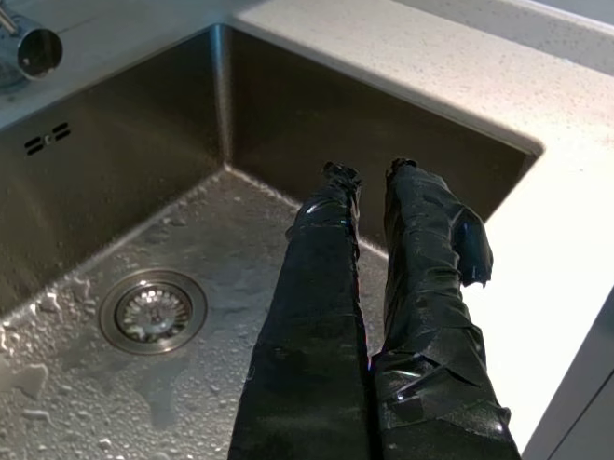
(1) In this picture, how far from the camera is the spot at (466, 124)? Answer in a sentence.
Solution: Judging by eye, the spot at (466, 124) is 0.588 meters from the camera.
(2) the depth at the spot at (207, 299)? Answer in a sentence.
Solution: The range from the camera to the spot at (207, 299) is 0.668 meters.
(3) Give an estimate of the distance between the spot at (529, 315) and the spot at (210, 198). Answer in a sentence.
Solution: In the real scene, the spot at (529, 315) and the spot at (210, 198) are separated by 0.476 meters, point to point.
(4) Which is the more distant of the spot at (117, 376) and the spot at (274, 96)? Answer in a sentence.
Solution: Of the two, the spot at (117, 376) and the spot at (274, 96), the farther is the spot at (274, 96).
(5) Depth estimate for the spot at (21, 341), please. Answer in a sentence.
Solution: The distance between the lens and the spot at (21, 341) is 0.612 meters.
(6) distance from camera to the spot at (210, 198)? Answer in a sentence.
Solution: The spot at (210, 198) appears at a camera distance of 0.782 meters.
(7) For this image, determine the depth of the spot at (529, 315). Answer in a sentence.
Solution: The spot at (529, 315) is at a depth of 0.400 meters.
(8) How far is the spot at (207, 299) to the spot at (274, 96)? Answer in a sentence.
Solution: The spot at (207, 299) and the spot at (274, 96) sit about 0.246 meters from each other.
